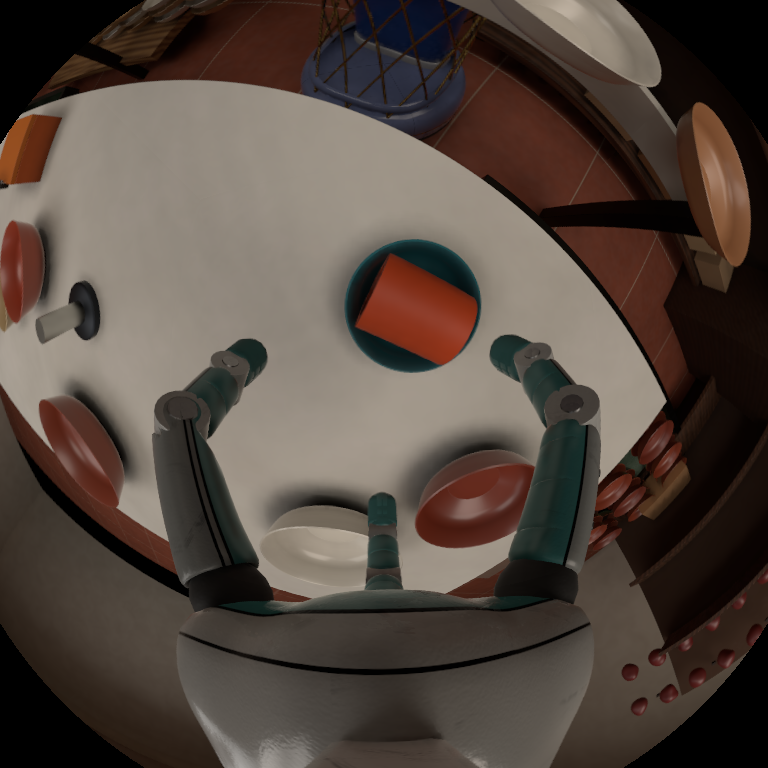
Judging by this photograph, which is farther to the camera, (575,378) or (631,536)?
(631,536)

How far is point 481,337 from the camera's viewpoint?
290mm

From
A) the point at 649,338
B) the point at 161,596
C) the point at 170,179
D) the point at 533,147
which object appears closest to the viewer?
the point at 170,179

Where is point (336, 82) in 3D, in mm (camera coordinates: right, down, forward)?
(-150, -953, 468)

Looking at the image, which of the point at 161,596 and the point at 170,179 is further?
the point at 161,596

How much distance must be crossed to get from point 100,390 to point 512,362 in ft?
2.010

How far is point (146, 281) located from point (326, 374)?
0.277 meters

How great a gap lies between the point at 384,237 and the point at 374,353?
116 millimetres

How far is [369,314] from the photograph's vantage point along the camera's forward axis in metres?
0.194

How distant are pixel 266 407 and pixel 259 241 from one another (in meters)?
0.201

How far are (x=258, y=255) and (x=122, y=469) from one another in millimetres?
510

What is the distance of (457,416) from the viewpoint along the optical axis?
339mm

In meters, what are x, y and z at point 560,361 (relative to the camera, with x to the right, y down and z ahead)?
(0.231, -0.029, 0.305)

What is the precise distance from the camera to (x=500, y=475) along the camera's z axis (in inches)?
15.17

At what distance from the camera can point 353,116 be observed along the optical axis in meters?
0.176

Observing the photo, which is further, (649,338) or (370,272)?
(649,338)

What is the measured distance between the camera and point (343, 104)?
516 mm

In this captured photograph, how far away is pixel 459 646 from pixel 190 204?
37.1 cm

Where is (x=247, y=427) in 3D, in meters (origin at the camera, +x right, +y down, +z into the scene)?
(-0.189, 0.060, 0.341)

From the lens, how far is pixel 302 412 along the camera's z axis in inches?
13.03

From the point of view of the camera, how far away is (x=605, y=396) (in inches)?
13.13

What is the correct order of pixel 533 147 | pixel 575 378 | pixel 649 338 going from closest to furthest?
pixel 575 378 < pixel 533 147 < pixel 649 338

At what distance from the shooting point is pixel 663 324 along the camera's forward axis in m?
1.041
